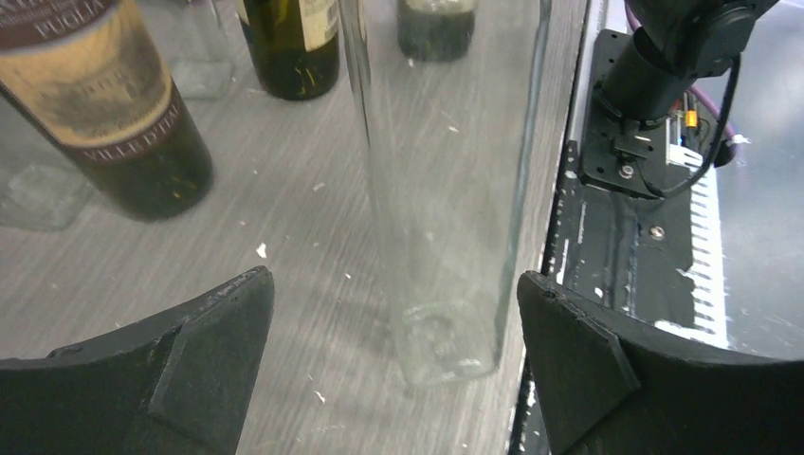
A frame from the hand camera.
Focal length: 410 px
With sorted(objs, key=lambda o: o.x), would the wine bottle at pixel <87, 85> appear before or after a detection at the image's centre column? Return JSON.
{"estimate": "before"}
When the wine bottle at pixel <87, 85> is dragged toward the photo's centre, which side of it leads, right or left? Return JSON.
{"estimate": "right"}
